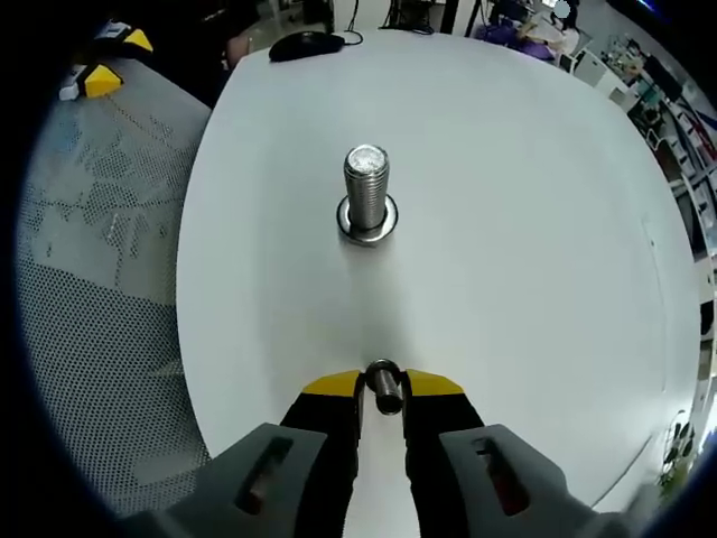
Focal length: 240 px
Which has the lower depth value, pixel (239, 175) or pixel (419, 288)? Answer: pixel (419, 288)
Could you estimate how far pixel (532, 127) is from the camera? Give it in centimetres. Roughly is fine. Write numbers in words. Answer: twenty centimetres
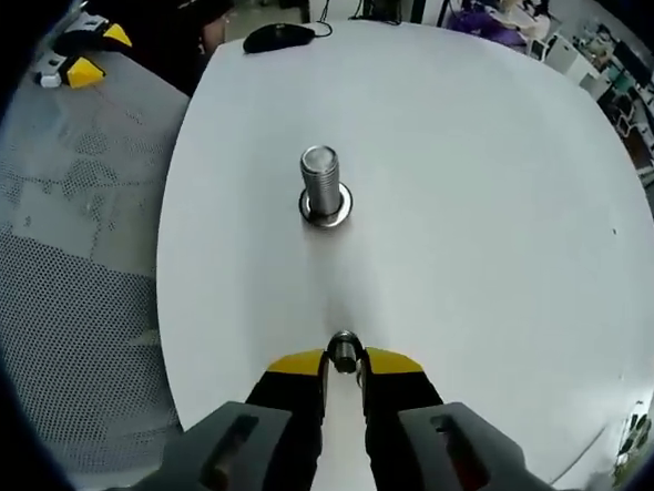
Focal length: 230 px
Which has the lower depth value, pixel (491, 167) or pixel (411, 63)? Answer: pixel (491, 167)
Could you estimate how far pixel (275, 275) is from the camera? Give it in centimetres. Roughly is fine. Write numbers in words. Answer: seventeen centimetres
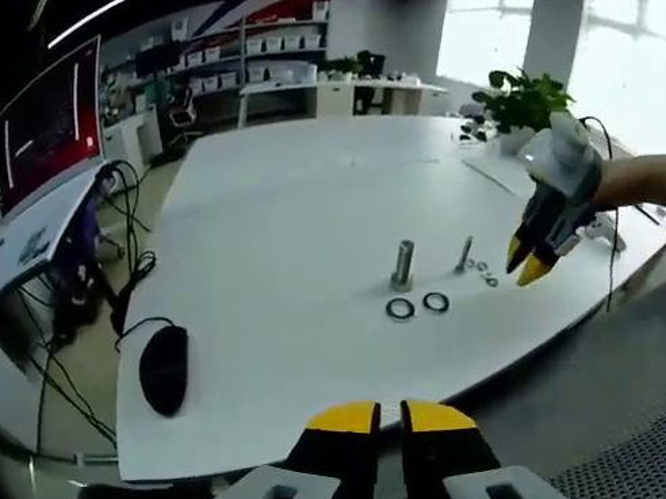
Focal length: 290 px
Which has the lower depth value, pixel (322, 92) or pixel (240, 299)? Answer: pixel (240, 299)
Could you estimate how far pixel (276, 206) is from the camera? Give it in centimetres. Roughly is fine. Write numbers in words. Answer: fifty-six centimetres
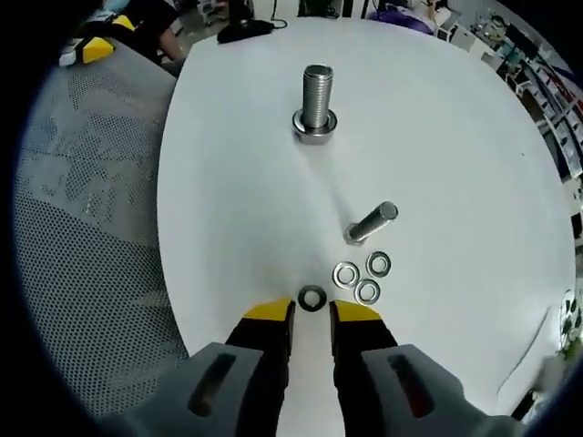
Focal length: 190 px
Which has the lower depth value, pixel (171, 93) or pixel (219, 291)? Answer: pixel (219, 291)
Could you estimate how far pixel (260, 159) is from the camera? Give it in centimetres. Roughly is fine. Write numbers in words. Answer: sixteen centimetres
